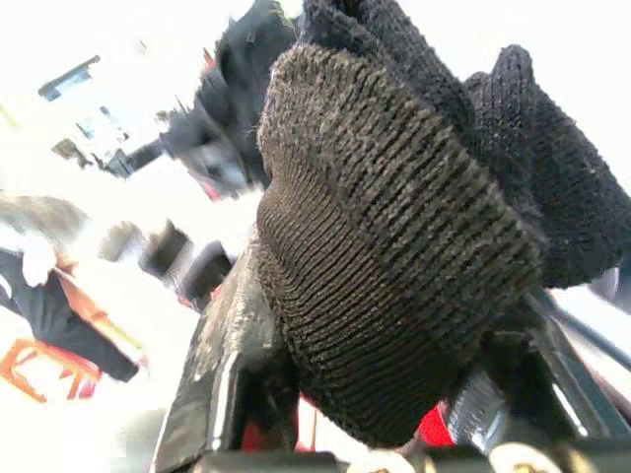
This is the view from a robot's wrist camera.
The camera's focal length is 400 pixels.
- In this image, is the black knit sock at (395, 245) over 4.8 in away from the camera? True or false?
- false
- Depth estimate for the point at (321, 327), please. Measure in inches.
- 2.2 in
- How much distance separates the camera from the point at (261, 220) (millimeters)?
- 67 mm
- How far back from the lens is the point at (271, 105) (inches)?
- 2.6 in
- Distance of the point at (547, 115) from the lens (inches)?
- 2.4 in
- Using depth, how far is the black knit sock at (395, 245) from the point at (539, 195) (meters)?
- 0.028 m
